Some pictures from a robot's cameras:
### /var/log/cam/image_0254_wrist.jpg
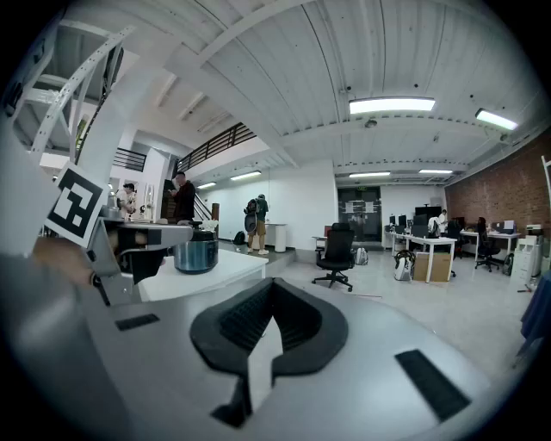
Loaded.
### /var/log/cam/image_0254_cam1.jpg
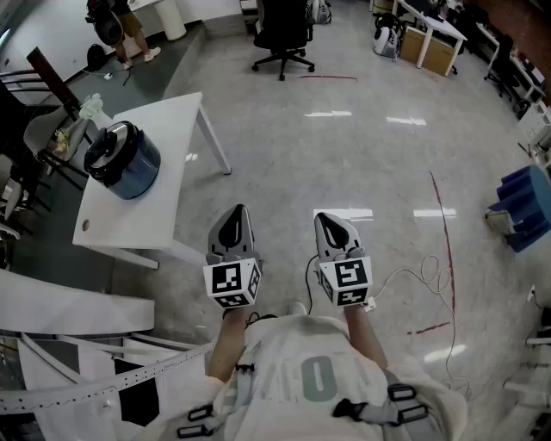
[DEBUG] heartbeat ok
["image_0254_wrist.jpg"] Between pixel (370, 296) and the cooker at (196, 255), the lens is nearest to the cooker at (196, 255).
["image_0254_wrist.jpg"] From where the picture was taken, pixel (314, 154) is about 3.2 meters away.
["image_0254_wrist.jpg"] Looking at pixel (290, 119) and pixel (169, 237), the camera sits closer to pixel (169, 237).
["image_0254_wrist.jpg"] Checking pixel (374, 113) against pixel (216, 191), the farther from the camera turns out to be pixel (216, 191).
